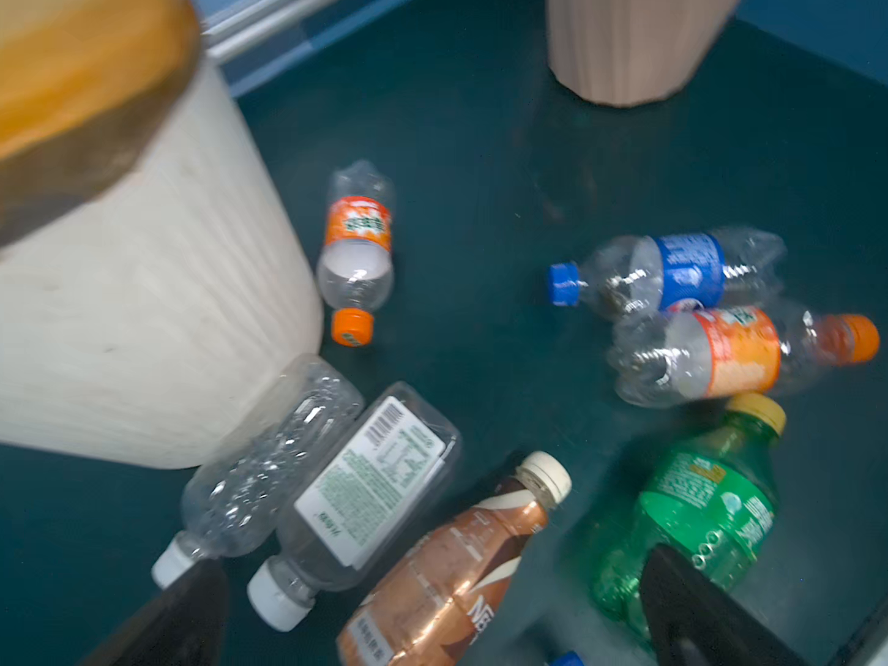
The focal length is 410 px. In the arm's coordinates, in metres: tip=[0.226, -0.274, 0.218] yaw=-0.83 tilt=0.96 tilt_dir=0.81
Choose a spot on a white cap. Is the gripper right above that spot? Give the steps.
White cap: at (273, 606)
Going straight down, the gripper lands at: (448, 573)
Offset right in the image: about -0.103 m
Offset up in the image: about -0.014 m
Image right, in the arm's axes = (cos(yaw), sin(yaw)) = (cos(-0.83), sin(-0.83)) = (0.675, -0.738)
Image up, in the arm's axes = (-sin(yaw), cos(yaw)) = (0.738, 0.675)
Move = offset right * image right + offset up * image up = -0.103 * (0.675, -0.738) + (-0.014) * (0.738, 0.675) = (-0.080, 0.067) m
New position = tip + move = (0.226, -0.274) + (-0.080, 0.067) = (0.146, -0.207) m
Distance to move = sqrt((-0.080)^2 + 0.067^2) = 0.104 m
Lined up (within 0.02 m)? 0.104 >= 0.02, so no
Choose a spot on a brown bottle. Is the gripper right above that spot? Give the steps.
Brown bottle: at (432, 603)
Going straight down, the gripper lands at: (448, 573)
Offset right in the image: about -0.009 m
Offset up in the image: about -0.012 m
Image right, in the arm's axes = (cos(yaw), sin(yaw)) = (cos(-0.83), sin(-0.83)) = (0.675, -0.738)
Image up, in the arm's axes = (-sin(yaw), cos(yaw)) = (0.738, 0.675)
Move = offset right * image right + offset up * image up = -0.009 * (0.675, -0.738) + (-0.012) * (0.738, 0.675) = (-0.015, -0.001) m
New position = tip + move = (0.226, -0.274) + (-0.015, -0.001) = (0.211, -0.275) m
Distance to move = sqrt((-0.015)^2 + (-0.001)^2) = 0.015 m
Lined up (within 0.02 m)? 0.015 < 0.02, so yes
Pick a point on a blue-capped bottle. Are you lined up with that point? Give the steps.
Blue-capped bottle: at (710, 269)
Going straight down, the gripper lands at: (448, 573)
Offset right in the image: about 0.190 m
Offset up in the image: about 0.173 m
Image right, in the arm's axes = (cos(yaw), sin(yaw)) = (cos(-0.83), sin(-0.83)) = (0.675, -0.738)
Image up, in the arm's axes = (-sin(yaw), cos(yaw)) = (0.738, 0.675)
Move = offset right * image right + offset up * image up = 0.190 * (0.675, -0.738) + 0.173 * (0.738, 0.675) = (0.256, -0.023) m
New position = tip + move = (0.226, -0.274) + (0.256, -0.023) = (0.482, -0.297) m
Distance to move = sqrt(0.256^2 + (-0.023)^2) = 0.257 m
Lined up (within 0.02 m)? 0.257 >= 0.02, so no
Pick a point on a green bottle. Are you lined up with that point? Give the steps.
Green bottle: at (706, 506)
Going straight down, the gripper lands at: (448, 573)
Offset right in the image: about 0.141 m
Offset up in the image: about 0.028 m
Image right, in the arm's axes = (cos(yaw), sin(yaw)) = (cos(-0.83), sin(-0.83)) = (0.675, -0.738)
Image up, in the arm's axes = (-sin(yaw), cos(yaw)) = (0.738, 0.675)
Move = offset right * image right + offset up * image up = 0.141 * (0.675, -0.738) + 0.028 * (0.738, 0.675) = (0.116, -0.085) m
New position = tip + move = (0.226, -0.274) + (0.116, -0.085) = (0.342, -0.359) m
Distance to move = sqrt(0.116^2 + (-0.085)^2) = 0.144 m
Lined up (within 0.02 m)? 0.144 >= 0.02, so no
